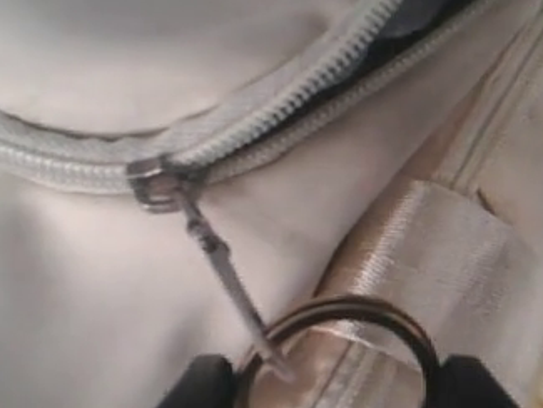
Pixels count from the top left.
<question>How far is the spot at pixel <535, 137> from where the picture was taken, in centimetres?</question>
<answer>20</answer>
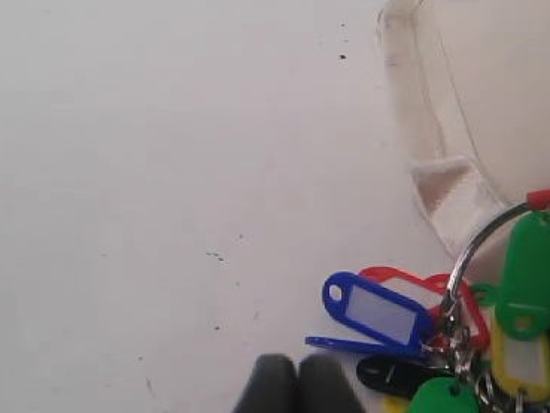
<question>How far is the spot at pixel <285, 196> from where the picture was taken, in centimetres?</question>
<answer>36</answer>
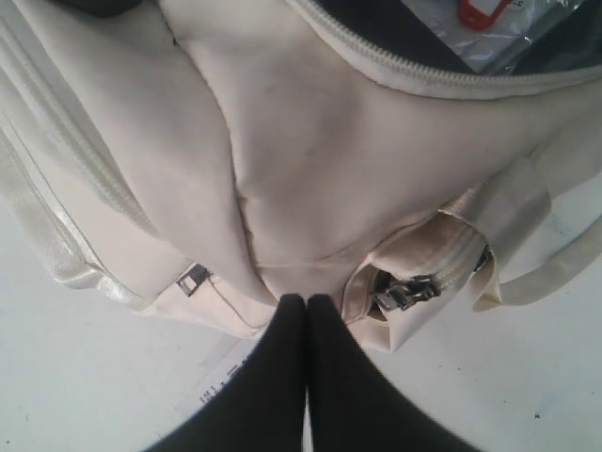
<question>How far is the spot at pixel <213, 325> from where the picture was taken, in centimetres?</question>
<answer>25</answer>
